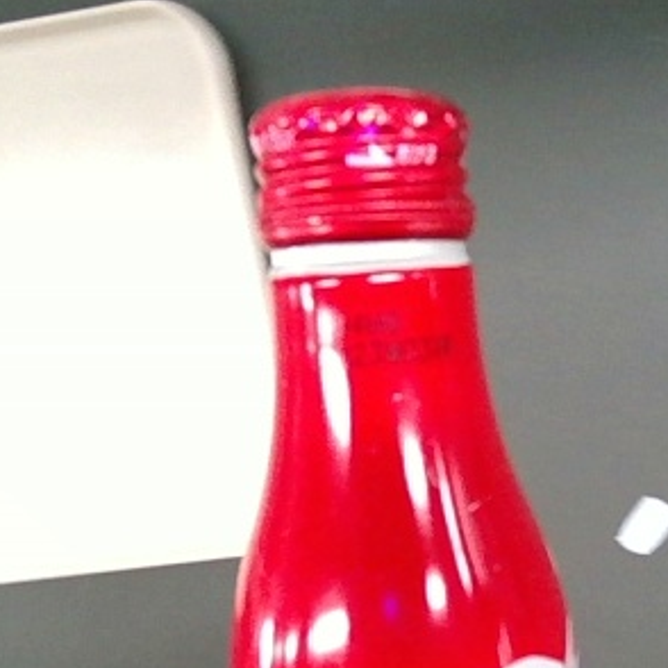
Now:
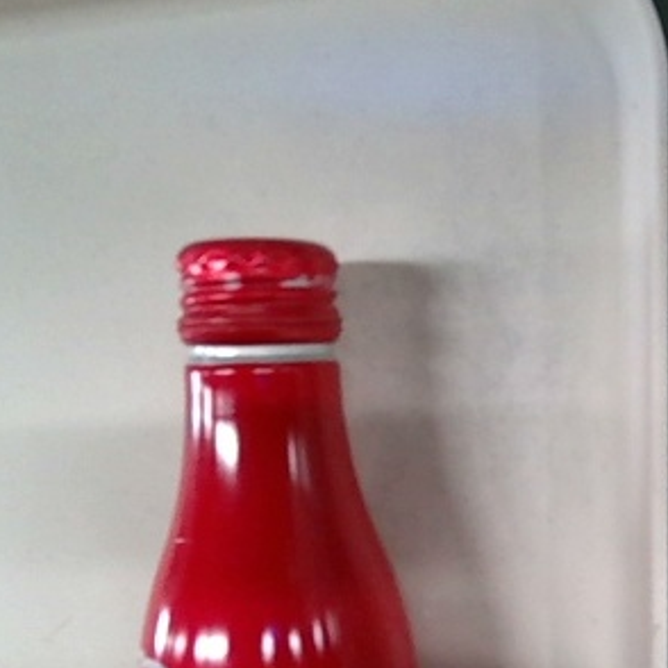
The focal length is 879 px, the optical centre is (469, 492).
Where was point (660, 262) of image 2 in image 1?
[215, 143]
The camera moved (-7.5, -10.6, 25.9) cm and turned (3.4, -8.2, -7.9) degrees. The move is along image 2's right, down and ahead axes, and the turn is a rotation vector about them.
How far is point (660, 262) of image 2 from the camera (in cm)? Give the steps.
In image 1: (215, 143)
Lens distortion: small
Corrected for the turn = (215, 143) rotated by (-3.4, 8.2, 7.9) degrees = (394, 189)
Shift in x = 394 − 660 = -266 px
Pixels from centre = 394 − 469 = -75 px
Depth = (focal length × move right − pixels from centre × move ahead) / shift = (879 × (-7.5) − (-75) × 25.9) / (-266) = (-6592.5 − (-1942.5)) / (-266) = -4650 / (-266) = 17.5 cm
